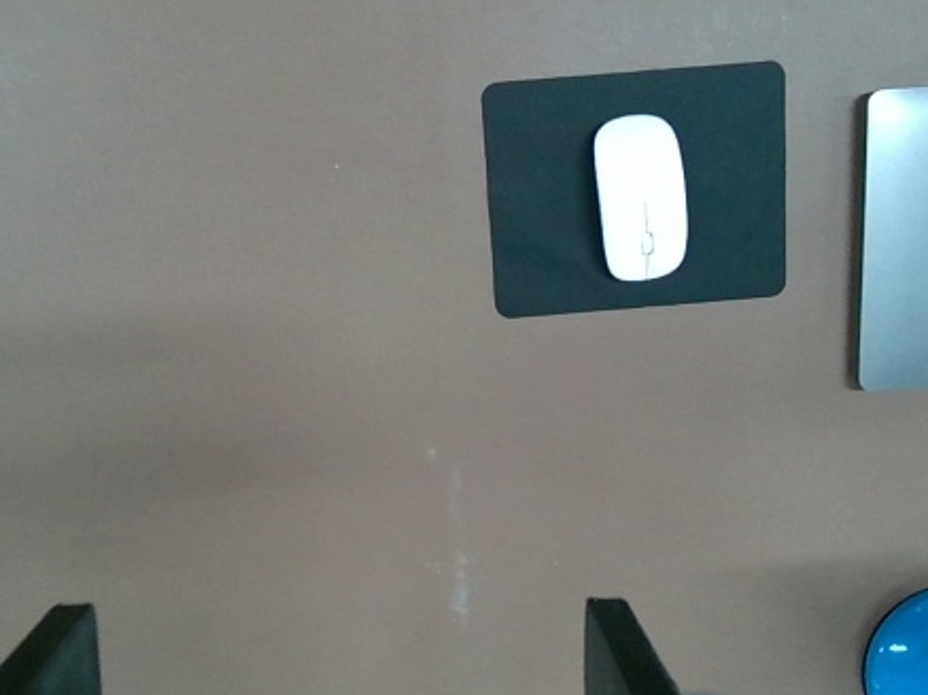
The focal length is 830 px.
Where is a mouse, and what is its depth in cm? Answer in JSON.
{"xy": [638, 158], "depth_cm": 54.8}
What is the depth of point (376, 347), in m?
0.588
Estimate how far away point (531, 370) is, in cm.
59.2
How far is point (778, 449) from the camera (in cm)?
60.4
